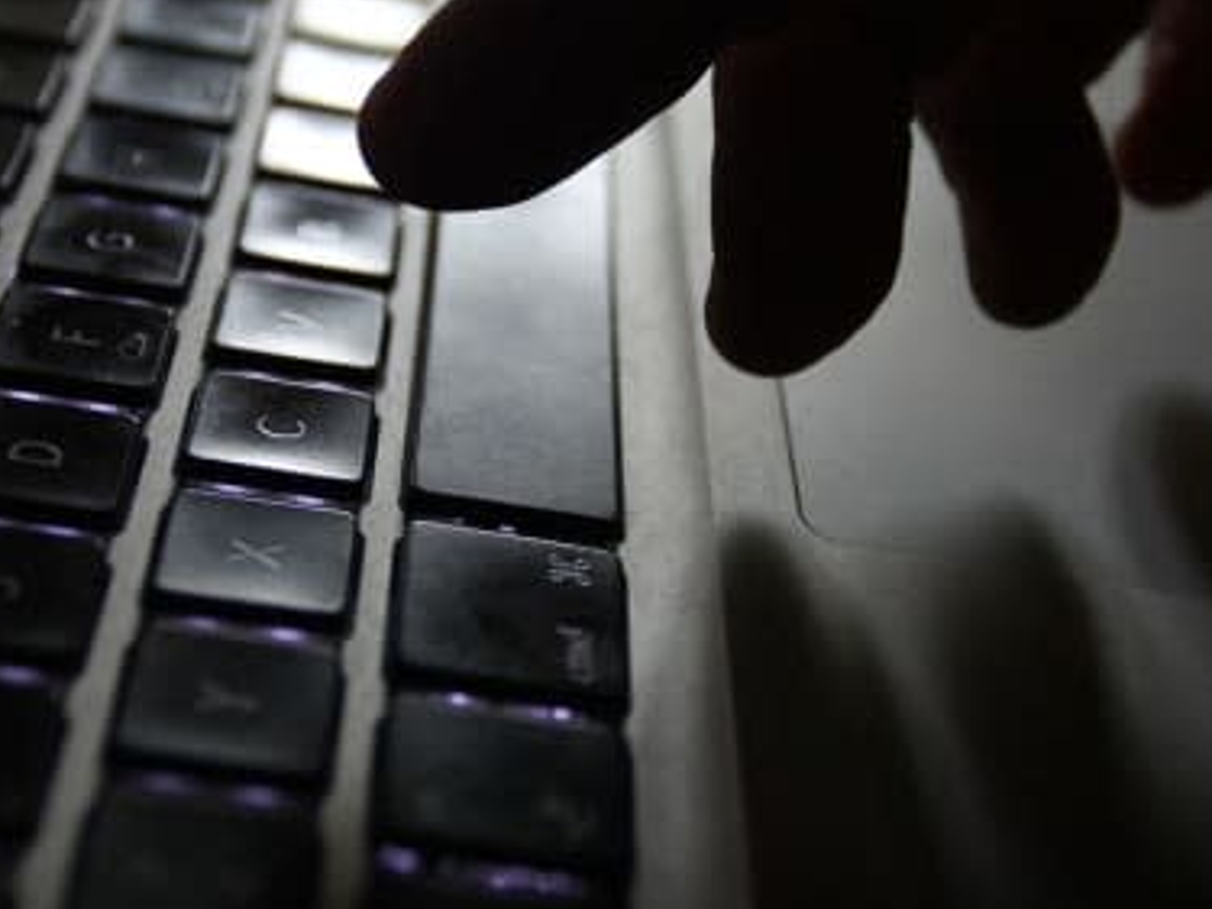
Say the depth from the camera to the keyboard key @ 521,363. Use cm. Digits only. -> 15.2
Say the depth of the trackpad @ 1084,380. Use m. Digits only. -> 0.166
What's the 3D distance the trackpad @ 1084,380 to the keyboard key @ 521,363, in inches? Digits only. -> 2.0
